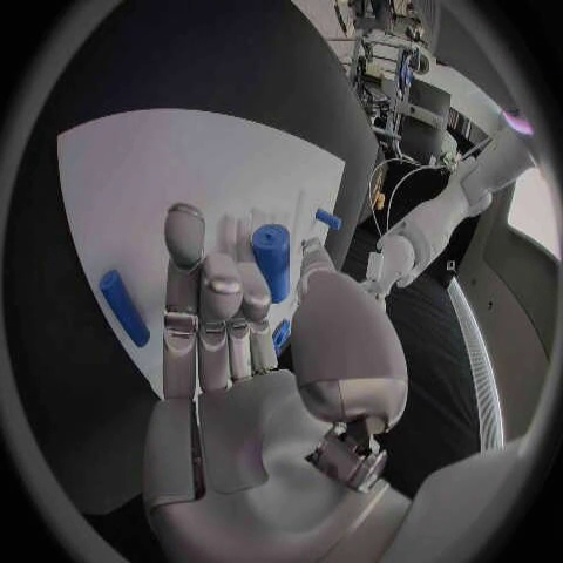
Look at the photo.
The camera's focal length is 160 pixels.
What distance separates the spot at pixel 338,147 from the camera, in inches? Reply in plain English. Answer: Somewhere near 9.2 inches.
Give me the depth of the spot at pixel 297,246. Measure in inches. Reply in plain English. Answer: Its depth is about 9.9 inches.
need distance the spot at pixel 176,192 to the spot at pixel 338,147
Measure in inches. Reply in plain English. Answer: Around 10.7 inches, point to point.
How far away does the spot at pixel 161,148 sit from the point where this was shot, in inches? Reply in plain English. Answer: It's roughly 2.6 inches from the lens.
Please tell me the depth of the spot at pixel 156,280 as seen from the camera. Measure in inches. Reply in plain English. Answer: Its depth is about 3.9 inches.
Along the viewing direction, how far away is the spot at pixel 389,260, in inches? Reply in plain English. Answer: It's about 11.4 inches away.
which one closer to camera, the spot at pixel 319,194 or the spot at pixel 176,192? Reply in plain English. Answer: The spot at pixel 176,192 is closest.
